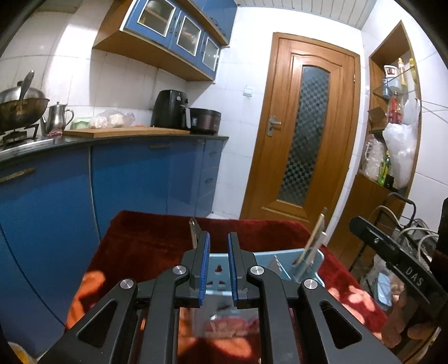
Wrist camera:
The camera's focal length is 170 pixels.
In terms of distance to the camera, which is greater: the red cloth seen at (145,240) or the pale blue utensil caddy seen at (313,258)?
the red cloth
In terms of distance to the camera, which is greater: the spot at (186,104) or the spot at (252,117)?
the spot at (252,117)
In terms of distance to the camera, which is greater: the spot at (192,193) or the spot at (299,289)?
the spot at (192,193)
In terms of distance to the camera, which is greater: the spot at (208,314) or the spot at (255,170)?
the spot at (255,170)
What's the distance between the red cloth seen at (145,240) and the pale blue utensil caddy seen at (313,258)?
~0.330 m
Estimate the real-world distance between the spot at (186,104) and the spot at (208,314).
~1.226 m
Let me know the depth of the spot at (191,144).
~1.039 m
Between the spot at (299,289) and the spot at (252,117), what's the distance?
~1.524 m
